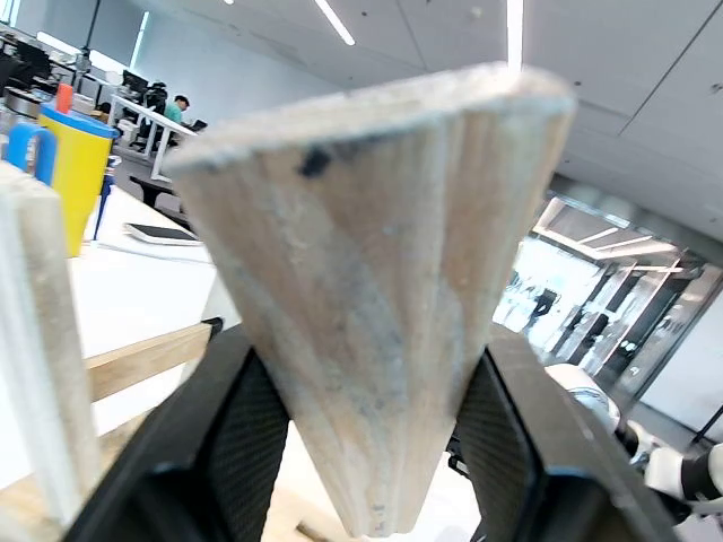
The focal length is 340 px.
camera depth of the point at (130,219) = 0.805 m
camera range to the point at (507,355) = 0.065 m
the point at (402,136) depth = 0.042 m
